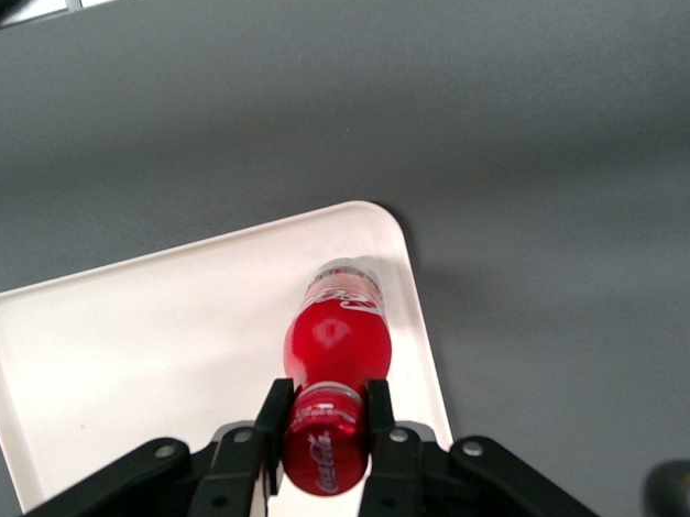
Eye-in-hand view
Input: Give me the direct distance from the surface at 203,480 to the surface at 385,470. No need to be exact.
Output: 4 cm.
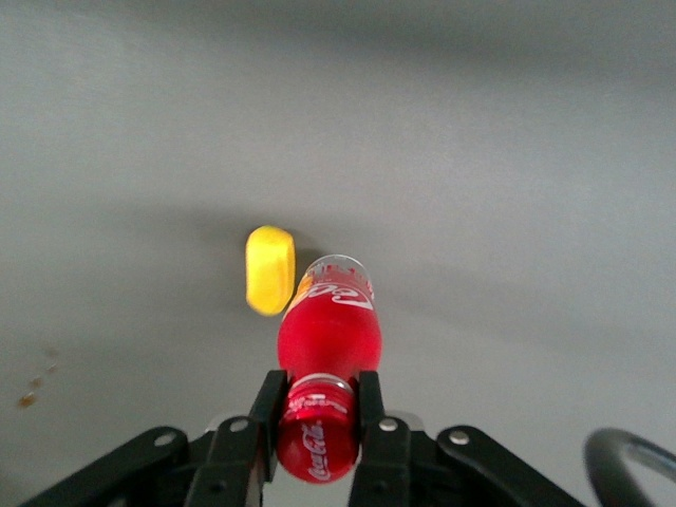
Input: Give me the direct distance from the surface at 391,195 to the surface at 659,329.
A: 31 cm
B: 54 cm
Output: A
